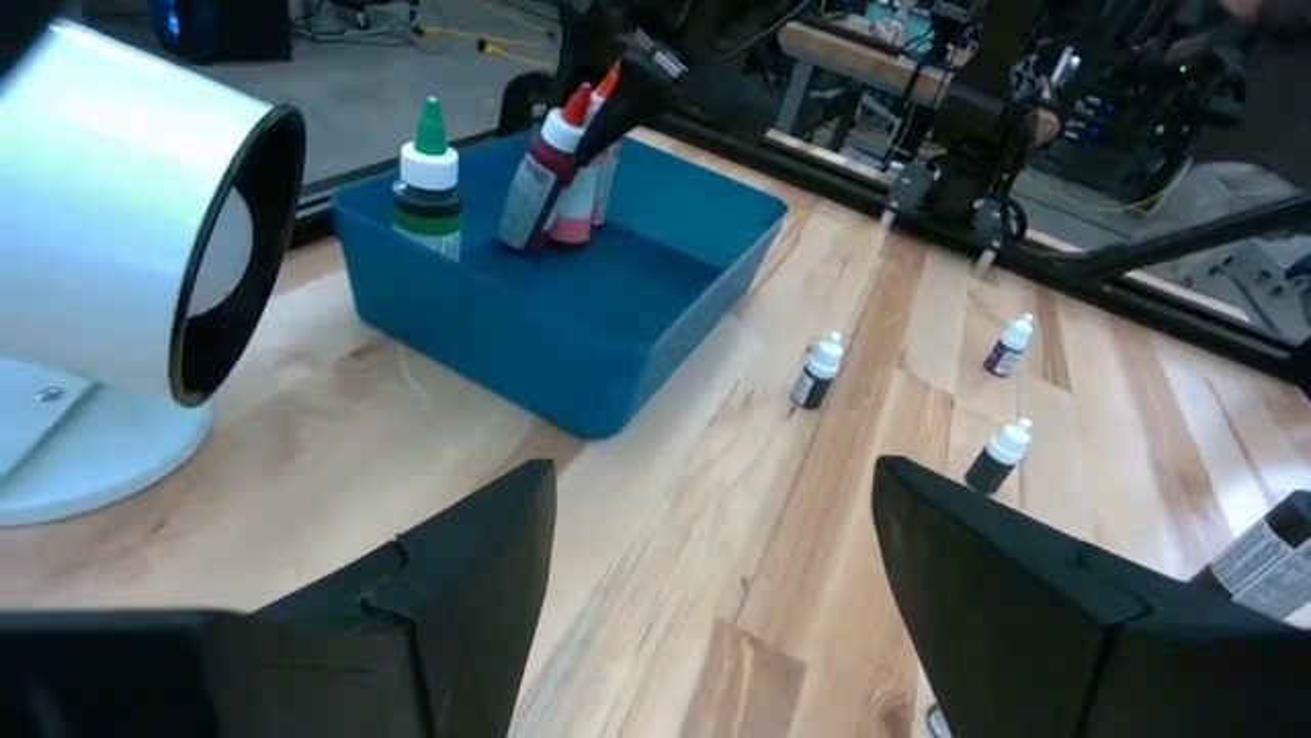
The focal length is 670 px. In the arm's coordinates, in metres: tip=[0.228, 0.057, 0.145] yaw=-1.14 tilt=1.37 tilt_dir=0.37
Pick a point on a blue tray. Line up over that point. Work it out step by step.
Blue tray: pixel (566, 329)
Spot straight below the gripper: below the picture
Offset right in the picture: about -0.033 m
Offset up in the picture: about 0.181 m
Picture right, in the arm's axes = (cos(yaw), sin(yaw)) = (cos(-1.14), sin(-1.14)) = (0.418, -0.909)
Picture up, in the arm's axes = (-sin(yaw), cos(yaw)) = (0.909, 0.418)
Move = offset right * picture right + offset up * picture up = -0.033 * (0.418, -0.909) + 0.181 * (0.909, 0.418) = (0.151, 0.106) m
Target = tip + move = (0.228, 0.057) + (0.151, 0.106) = (0.379, 0.163) m
Length of the move = sqrt(0.151^2 + 0.106^2) = 0.184 m
Lined up to begin with (within 0.02 m)? 0.184 >= 0.02, so no
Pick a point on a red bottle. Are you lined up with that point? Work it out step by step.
Red bottle: pixel (547, 167)
Spot straight below the gripper: below the picture
Offset right in the picture: about -0.069 m
Offset up in the picture: about 0.342 m
Picture right, in the arm's axes = (cos(yaw), sin(yaw)) = (cos(-1.14), sin(-1.14)) = (0.418, -0.909)
Picture up, in the arm's axes = (-sin(yaw), cos(yaw)) = (0.909, 0.418)
Move = offset right * picture right + offset up * picture up = -0.069 * (0.418, -0.909) + 0.342 * (0.909, 0.418) = (0.282, 0.206) m
Target = tip + move = (0.228, 0.057) + (0.282, 0.206) = (0.510, 0.263) m
Length of the move = sqrt(0.282^2 + 0.206^2) = 0.349 m
Lined up (within 0.02 m)? 0.349 >= 0.02, so no
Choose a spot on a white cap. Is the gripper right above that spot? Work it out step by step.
White cap: pixel (431, 171)
Spot straight below the gripper: below the picture
Offset right in the picture: about -0.115 m
Offset up in the picture: about 0.241 m
Picture right, in the arm's axes = (cos(yaw), sin(yaw)) = (cos(-1.14), sin(-1.14)) = (0.418, -0.909)
Picture up, in the arm's axes = (-sin(yaw), cos(yaw)) = (0.909, 0.418)
Move = offset right * picture right + offset up * picture up = -0.115 * (0.418, -0.909) + 0.241 * (0.909, 0.418) = (0.171, 0.205) m
Target = tip + move = (0.228, 0.057) + (0.171, 0.205) = (0.399, 0.262) m
Length of the move = sqrt(0.171^2 + 0.205^2) = 0.267 m
Lined up (within 0.02 m)? 0.267 >= 0.02, so no
